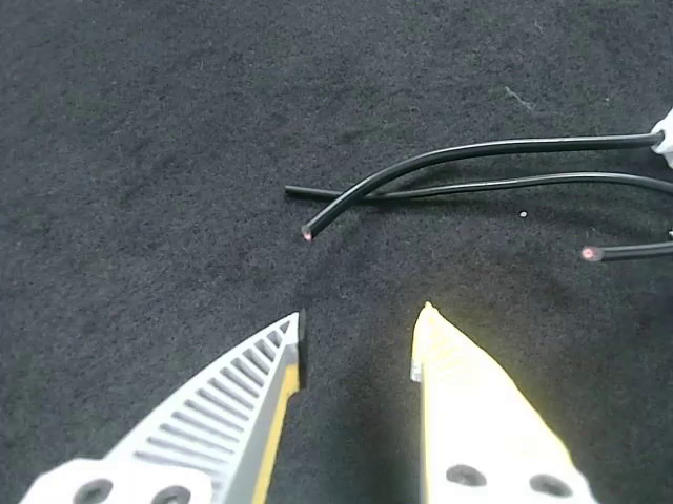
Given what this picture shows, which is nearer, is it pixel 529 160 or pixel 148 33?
pixel 529 160

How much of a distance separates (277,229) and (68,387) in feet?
0.276

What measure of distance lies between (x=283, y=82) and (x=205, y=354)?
0.347 feet

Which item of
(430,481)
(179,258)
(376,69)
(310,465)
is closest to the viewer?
(430,481)

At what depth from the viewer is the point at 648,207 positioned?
0.167m

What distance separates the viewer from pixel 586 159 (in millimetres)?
173

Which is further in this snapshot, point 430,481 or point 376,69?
point 376,69

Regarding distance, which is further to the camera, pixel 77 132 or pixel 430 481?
pixel 77 132

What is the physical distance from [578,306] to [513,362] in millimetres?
29

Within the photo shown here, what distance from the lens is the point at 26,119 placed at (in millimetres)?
183

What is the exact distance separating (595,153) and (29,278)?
0.204m

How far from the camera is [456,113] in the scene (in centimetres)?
17.9

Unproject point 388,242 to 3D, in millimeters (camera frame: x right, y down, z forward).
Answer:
(22, -1, 165)

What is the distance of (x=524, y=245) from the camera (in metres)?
0.164

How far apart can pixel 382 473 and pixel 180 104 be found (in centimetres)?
14.8

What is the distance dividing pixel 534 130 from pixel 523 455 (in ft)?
0.432

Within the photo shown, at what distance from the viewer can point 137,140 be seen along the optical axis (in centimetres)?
17.9

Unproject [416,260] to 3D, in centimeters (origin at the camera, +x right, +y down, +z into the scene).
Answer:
(3.1, 0.5, 16.3)

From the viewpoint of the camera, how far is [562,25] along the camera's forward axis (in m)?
0.190

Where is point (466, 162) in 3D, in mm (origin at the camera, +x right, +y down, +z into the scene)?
(51, -30, 174)

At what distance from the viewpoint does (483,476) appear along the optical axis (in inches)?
2.97

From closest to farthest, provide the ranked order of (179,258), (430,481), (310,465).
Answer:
(430,481) → (310,465) → (179,258)

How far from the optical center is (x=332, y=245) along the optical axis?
0.543ft
